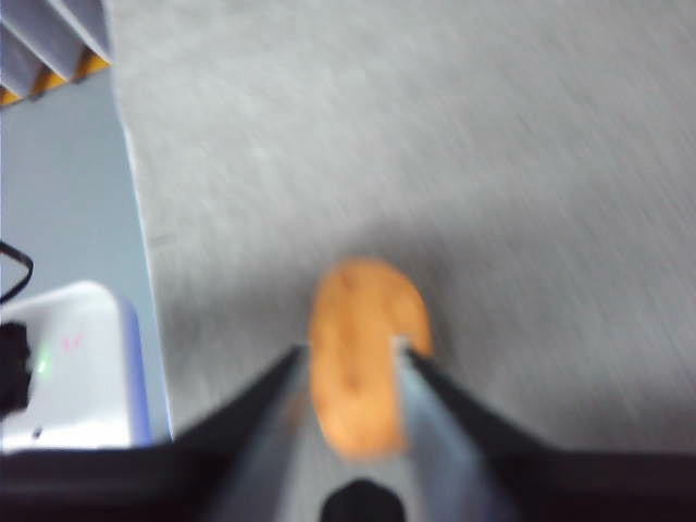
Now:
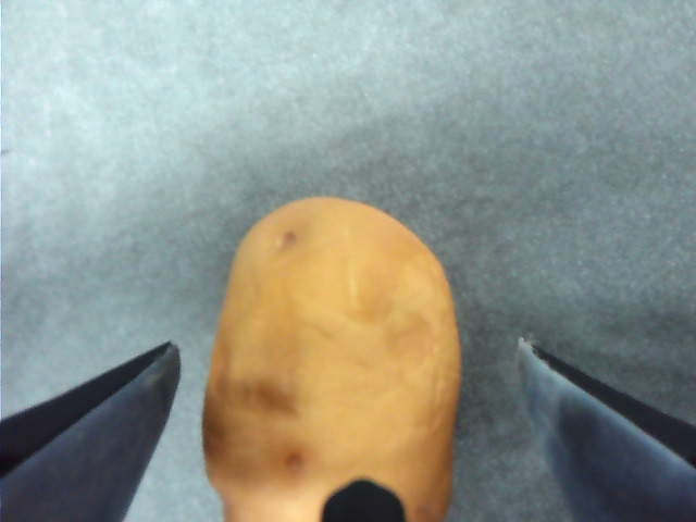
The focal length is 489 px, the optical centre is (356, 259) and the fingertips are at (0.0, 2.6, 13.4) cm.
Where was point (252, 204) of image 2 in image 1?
[318, 264]
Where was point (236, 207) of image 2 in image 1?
[309, 265]
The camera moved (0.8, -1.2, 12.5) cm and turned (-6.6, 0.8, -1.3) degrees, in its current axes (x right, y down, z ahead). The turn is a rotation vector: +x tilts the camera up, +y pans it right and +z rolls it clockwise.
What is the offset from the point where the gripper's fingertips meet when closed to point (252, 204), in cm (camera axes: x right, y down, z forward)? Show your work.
In image 1: (318, 264)
Lens distortion: small
Without the rotation = (318, 264) rotated by (6.6, -0.8, 1.3) degrees = (311, 207)
Disparity in x = 311 − 252 = 59 px
Pixels from centre = 311 − 356 = -45 px
Depth = (focal length × move right − pixels from centre × move ahead) ÷ disparity = (489 × 0.8 − (-45) × 12.5) ÷ 59 = (391.2 − (-562.5)) ÷ 59 = 953.7 ÷ 59 = 16.2 cm
Right of the camera = (x − centre x) × depth ÷ focal length = (252 − 356) × 16.2 ÷ 489 = -3.4 cm
Down from the camera = (y − centre y) × depth ÷ focal length = (204 − 259) × 16.2 ÷ 489 = -1.8 cm
From the fingertips = (right, down, depth) − fingertips = (-3.4, -1.8, 16.2) − (0.0, 2.6, 13.4) = (-3.4, -4.4, 2.8) cm
Between the fingers? no
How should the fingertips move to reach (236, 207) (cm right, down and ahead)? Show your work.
In image 1: (309, 265)
Lens distortion: small
Without the rotation = (309, 265) rotated by (6.6, -0.8, 1.3) degrees = (302, 207)
Disparity in x = 302 − 236 = 66 px
Pixels from centre = 302 − 356 = -54 px
Depth = (focal length × move right − pixels from centre × move ahead) ÷ disparity = (489 × 0.8 − (-54) × 12.5) ÷ 66 = (391.2 − (-675)) ÷ 66 = 1066.2 ÷ 66 = 16.2 cm
Right of the camera = (x − centre x) × depth ÷ focal length = (236 − 356) × 16.2 ÷ 489 = -4.0 cm
Down from the camera = (y − centre y) × depth ÷ focal length = (207 − 259) × 16.2 ÷ 489 = -1.7 cm
From the fingertips = (right, down, depth) − fingertips = (-4.0, -1.7, 16.2) − (0.0, 2.6, 13.4) = (-4.0, -4.3, 2.8) cm
Between the fingers? no
